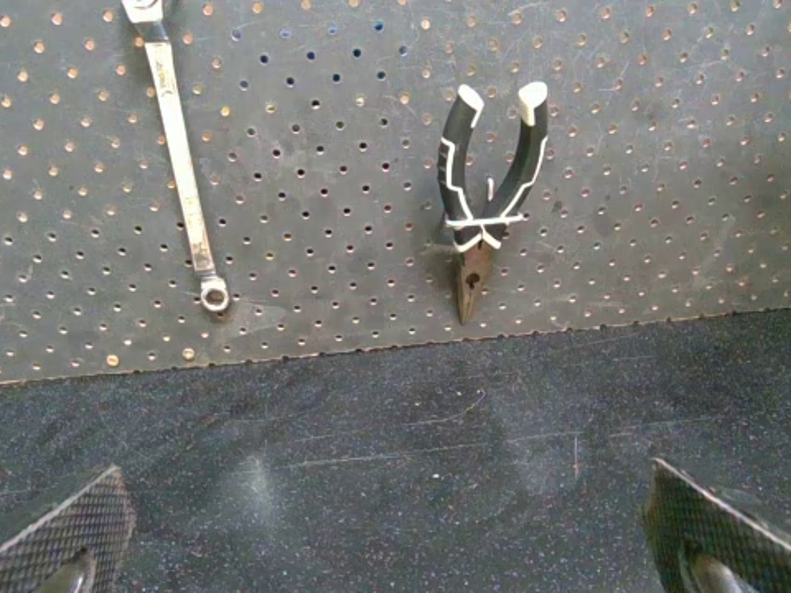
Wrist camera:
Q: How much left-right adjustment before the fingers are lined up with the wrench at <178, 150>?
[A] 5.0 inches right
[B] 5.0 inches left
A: [B] 5.0 inches left
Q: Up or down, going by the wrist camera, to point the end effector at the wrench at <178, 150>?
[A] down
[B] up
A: [B] up
